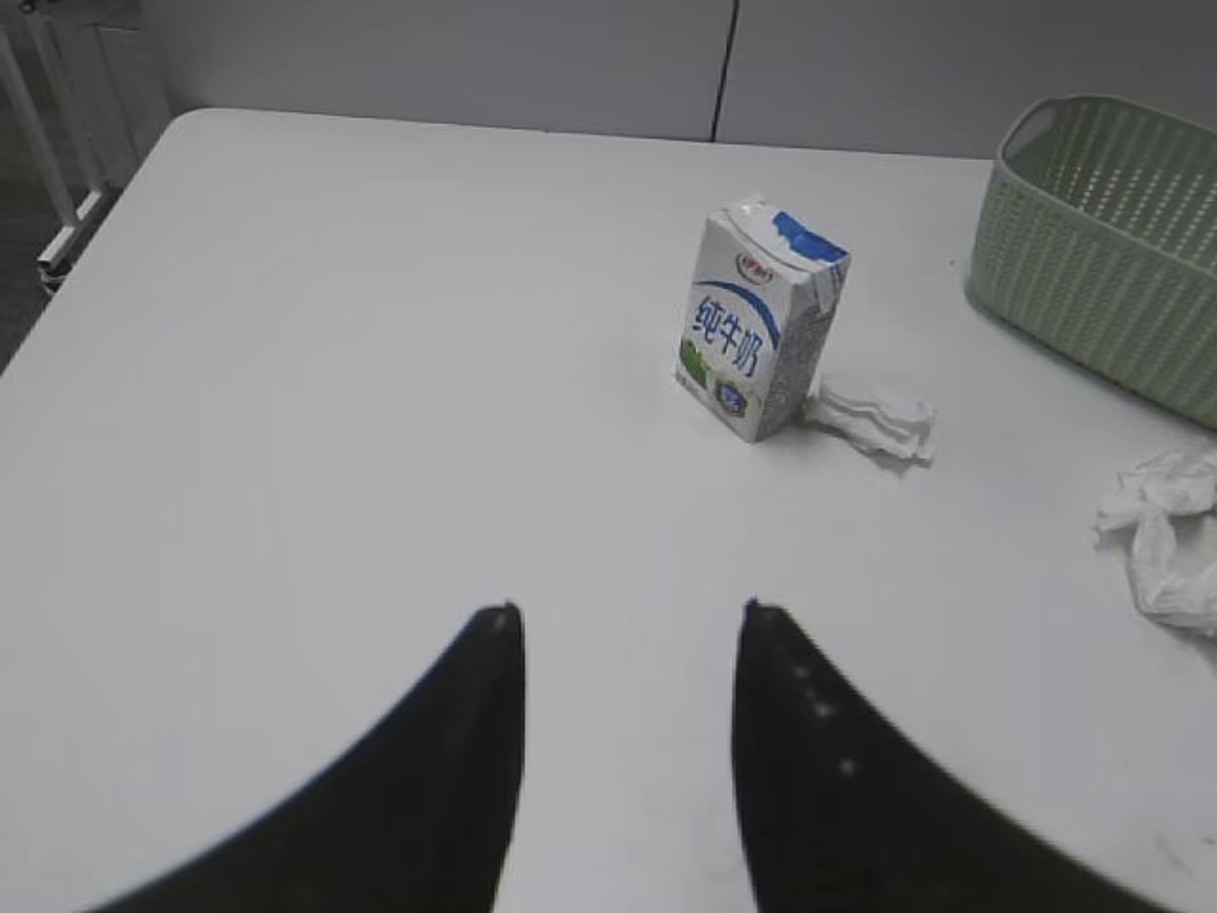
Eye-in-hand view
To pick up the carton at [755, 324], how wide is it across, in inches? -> 2.8 in
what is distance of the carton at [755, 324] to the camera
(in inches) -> 17.6 in
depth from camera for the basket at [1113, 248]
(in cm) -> 49.1 cm
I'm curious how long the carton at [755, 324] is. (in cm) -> 11.2 cm
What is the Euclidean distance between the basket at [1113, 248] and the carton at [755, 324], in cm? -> 20.3 cm
